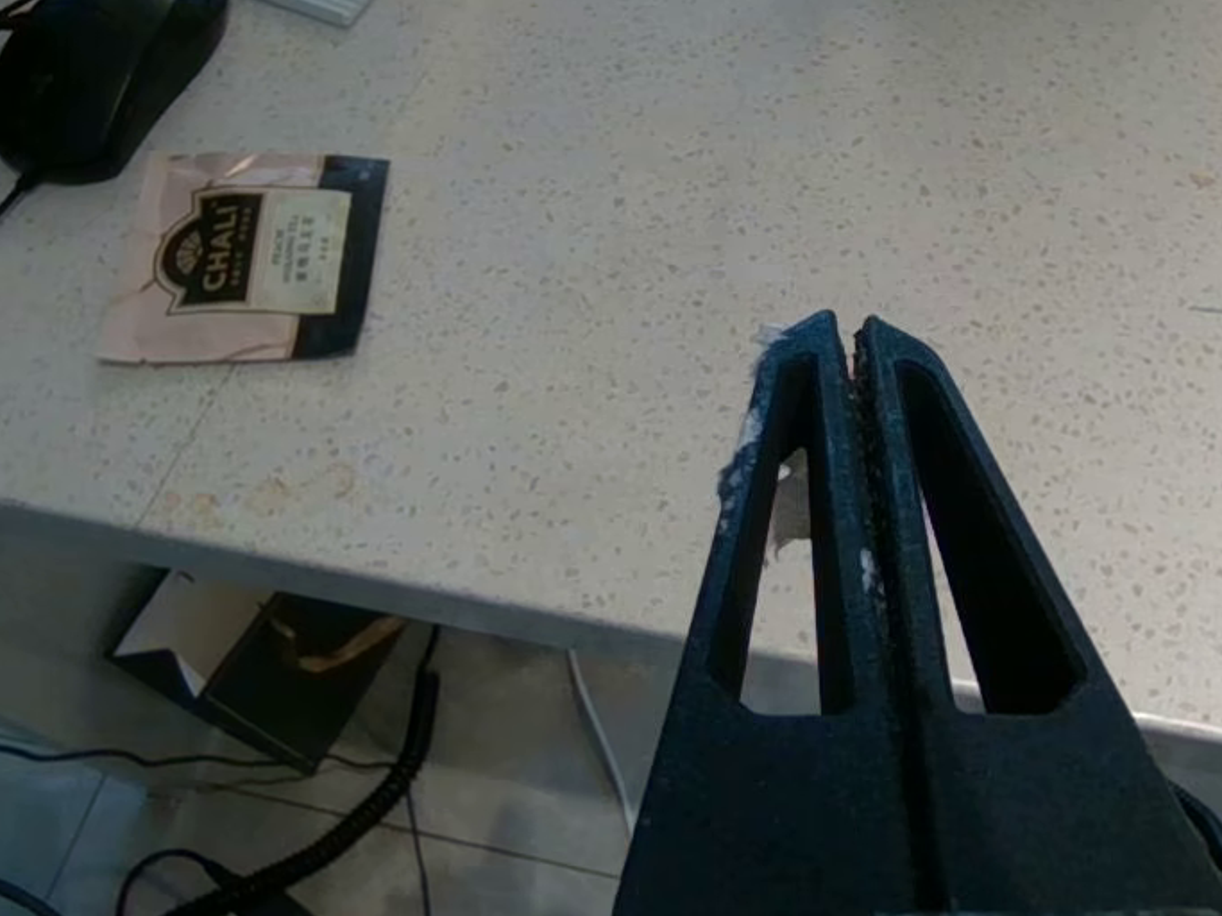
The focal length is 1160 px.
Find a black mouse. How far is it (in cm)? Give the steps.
Pixel: (115, 38)
Edge pixels: (30, 9), (161, 112)
Size in pixels = √((161 − 30)² + (112 − 9)²) = 167 px
Actual size ≈ 6.8 cm
Distance = focal length × actual size / size in pixels = 1160 × 6.8 / 167 = 47.2 cm
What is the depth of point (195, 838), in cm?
122.2
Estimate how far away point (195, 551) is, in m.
0.383
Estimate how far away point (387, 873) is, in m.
1.177
